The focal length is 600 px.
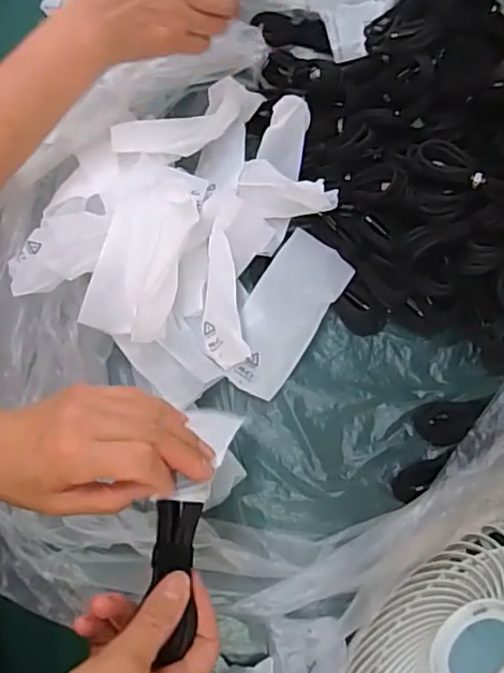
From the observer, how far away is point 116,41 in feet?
1.43

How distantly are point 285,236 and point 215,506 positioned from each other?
0.767 feet

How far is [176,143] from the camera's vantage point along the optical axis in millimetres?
497

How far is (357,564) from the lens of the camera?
1.443 ft

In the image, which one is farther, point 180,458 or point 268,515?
point 268,515

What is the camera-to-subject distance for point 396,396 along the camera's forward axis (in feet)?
1.65

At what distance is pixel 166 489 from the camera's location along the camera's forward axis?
0.35m

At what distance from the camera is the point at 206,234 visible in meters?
0.50

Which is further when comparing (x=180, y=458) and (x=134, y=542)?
(x=134, y=542)

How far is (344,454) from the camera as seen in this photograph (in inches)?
19.51

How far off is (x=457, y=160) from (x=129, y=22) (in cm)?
26.5

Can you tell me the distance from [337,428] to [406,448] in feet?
0.19

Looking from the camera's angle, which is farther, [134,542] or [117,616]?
[134,542]

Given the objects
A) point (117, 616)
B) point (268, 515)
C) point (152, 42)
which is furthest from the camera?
point (268, 515)

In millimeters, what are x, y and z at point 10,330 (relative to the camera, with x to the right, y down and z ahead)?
(-191, -5, 476)

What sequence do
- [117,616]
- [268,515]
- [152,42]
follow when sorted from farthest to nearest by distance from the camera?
[268,515]
[152,42]
[117,616]

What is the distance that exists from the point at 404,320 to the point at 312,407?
111mm

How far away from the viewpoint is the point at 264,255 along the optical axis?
0.52m

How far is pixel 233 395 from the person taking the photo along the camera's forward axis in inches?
20.43

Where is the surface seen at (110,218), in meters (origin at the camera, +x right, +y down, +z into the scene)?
(-0.111, -0.093, 0.472)

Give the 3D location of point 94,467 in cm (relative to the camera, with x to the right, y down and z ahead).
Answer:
(-8.3, 6.9, 32.0)

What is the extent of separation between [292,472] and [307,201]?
0.22 meters

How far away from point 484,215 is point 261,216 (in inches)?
7.04
